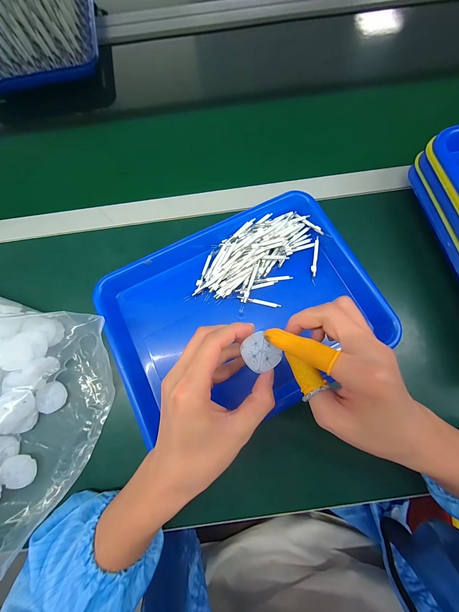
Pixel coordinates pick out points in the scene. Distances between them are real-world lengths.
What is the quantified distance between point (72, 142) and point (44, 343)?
0.598m

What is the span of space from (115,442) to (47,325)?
16.8 cm

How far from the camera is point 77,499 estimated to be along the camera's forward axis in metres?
0.257

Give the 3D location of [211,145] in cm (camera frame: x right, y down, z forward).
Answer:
(-8.3, -71.7, 105.1)

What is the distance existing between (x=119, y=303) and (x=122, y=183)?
2.067ft

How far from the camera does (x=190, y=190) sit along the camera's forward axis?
108.8cm

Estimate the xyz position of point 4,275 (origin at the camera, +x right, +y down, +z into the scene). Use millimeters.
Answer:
(-331, -45, 346)

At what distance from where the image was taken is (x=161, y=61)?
5.211 feet

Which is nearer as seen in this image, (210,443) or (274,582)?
(210,443)

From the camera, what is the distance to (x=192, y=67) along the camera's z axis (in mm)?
1676

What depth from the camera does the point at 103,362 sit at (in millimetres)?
281

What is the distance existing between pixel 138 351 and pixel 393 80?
5.486ft

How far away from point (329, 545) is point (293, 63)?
297.1 cm

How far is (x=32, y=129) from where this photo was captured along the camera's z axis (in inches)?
20.86

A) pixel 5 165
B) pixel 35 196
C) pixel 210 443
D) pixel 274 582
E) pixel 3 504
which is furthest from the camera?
pixel 35 196

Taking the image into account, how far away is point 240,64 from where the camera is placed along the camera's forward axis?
6.003 ft

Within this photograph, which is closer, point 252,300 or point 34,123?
point 252,300

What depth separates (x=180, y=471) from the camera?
0.600ft

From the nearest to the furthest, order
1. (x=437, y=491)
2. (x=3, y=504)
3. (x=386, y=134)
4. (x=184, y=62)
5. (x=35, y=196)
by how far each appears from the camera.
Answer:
1. (x=437, y=491)
2. (x=3, y=504)
3. (x=35, y=196)
4. (x=386, y=134)
5. (x=184, y=62)

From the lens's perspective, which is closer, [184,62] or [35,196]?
[35,196]

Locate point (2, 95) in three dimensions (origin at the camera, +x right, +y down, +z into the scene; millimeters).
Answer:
(-436, -405, 452)

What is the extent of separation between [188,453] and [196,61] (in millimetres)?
2364

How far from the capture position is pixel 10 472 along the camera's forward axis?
27.3 centimetres
